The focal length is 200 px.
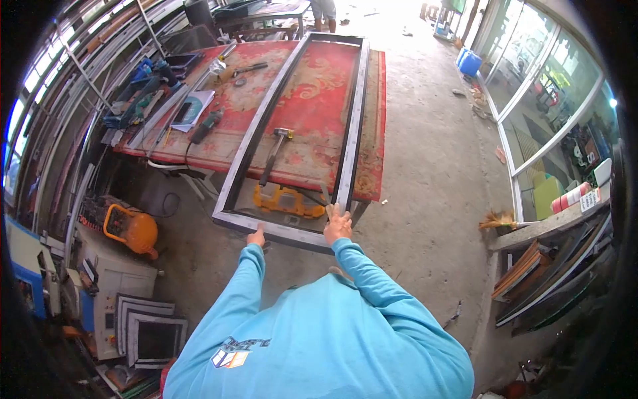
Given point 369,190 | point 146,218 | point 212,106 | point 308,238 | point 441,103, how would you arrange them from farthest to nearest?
point 441,103, point 146,218, point 212,106, point 369,190, point 308,238

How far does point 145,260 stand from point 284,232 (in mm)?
1418

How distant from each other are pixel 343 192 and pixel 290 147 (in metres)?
0.318

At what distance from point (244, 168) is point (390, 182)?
117.2 cm

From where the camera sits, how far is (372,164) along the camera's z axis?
0.822 meters

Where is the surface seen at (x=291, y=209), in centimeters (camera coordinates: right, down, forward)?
(-16.0, 12.0, 132.2)

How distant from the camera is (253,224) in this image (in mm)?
693

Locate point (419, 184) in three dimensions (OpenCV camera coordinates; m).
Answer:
(0.875, -0.060, 1.569)

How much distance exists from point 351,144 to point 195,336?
2.636 feet

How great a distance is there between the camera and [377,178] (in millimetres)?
795

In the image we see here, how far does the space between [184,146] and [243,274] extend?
792 mm

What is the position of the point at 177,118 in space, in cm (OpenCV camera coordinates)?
(-83.4, -44.2, 96.9)

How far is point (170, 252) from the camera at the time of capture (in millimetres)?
1329

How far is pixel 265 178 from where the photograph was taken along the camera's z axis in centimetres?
79.8

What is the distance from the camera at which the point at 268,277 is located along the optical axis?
129.4cm

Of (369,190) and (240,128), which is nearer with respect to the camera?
(369,190)

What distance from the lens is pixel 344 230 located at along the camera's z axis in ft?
2.037

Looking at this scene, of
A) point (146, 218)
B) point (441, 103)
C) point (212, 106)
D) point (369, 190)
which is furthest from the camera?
point (441, 103)

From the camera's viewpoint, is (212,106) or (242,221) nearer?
(242,221)

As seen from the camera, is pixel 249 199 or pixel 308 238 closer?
pixel 308 238

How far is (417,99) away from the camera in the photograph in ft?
6.469

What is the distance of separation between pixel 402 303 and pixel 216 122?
108.1 cm

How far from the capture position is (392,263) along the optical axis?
4.357 feet
